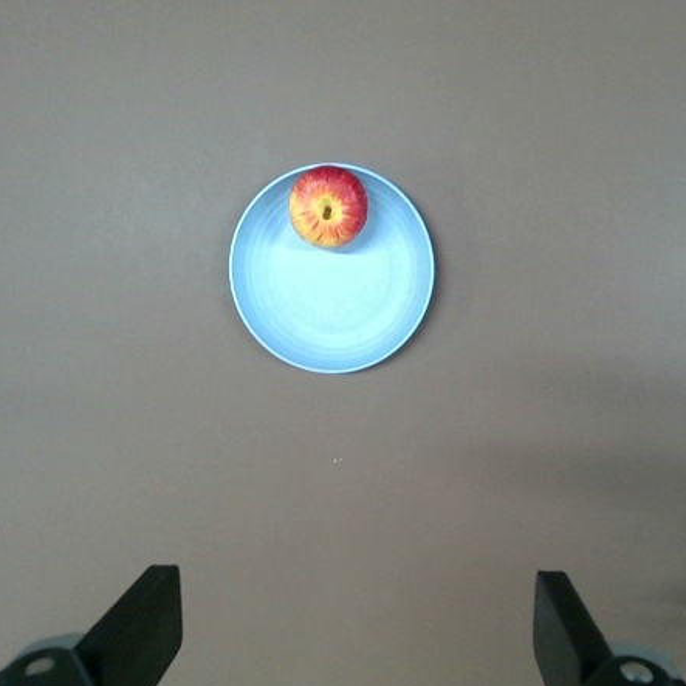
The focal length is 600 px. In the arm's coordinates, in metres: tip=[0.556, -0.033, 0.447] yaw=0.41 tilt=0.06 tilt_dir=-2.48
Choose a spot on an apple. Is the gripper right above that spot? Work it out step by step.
Apple: pixel (327, 206)
Spot straight below the gripper: (415, 393)
Offset right in the image ≈ -0.074 m
Offset up in the image ≈ 0.176 m
Image right, in the arm's axes = (cos(yaw), sin(yaw)) = (cos(0.41), sin(0.41)) = (0.917, 0.399)
Image up, in the arm's axes = (-sin(yaw), cos(yaw)) = (-0.399, 0.917)
Move = offset right × image right + offset up × image up = -0.074 × (0.917, 0.399) + 0.176 × (-0.399, 0.917) = (-0.138, 0.132) m
Goal = tip + move = (0.556, -0.033) + (-0.138, 0.132) = (0.418, 0.099) m
Distance to move = √((-0.138)² + 0.132²) = 0.191 m
Lined up (within 0.02 m)? 0.191 ≥ 0.02, so no
